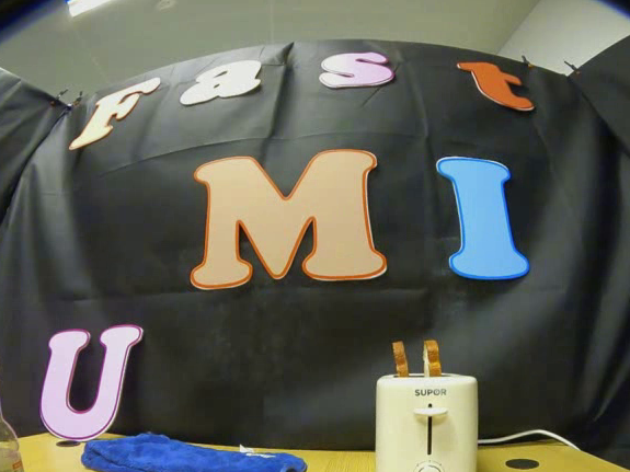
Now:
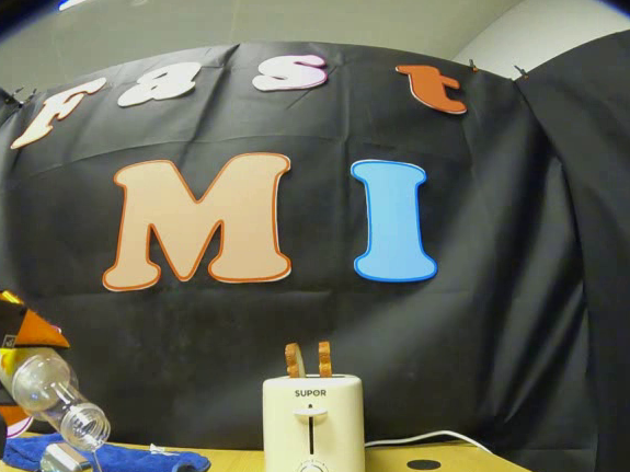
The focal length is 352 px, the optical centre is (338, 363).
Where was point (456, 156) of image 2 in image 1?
[534, 152]
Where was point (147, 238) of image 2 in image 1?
[236, 235]
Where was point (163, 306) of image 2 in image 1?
[255, 304]
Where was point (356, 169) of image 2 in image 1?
[442, 166]
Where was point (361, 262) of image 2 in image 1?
[455, 259]
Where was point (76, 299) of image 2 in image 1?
[159, 298]
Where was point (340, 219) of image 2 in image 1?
[431, 216]
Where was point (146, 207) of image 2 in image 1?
[231, 204]
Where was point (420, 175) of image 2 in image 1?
[504, 172]
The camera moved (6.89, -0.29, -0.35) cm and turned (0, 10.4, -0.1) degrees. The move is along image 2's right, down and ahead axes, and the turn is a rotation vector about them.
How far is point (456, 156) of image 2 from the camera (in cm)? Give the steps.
Same point in image 1: (534, 152)
Lens distortion: too large to triangulate
Depth by eye ≈ 71.3 cm
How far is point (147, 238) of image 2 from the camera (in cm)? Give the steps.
Same point in image 1: (236, 235)
Lens distortion: too large to triangulate
Depth by eye ≈ 61.8 cm
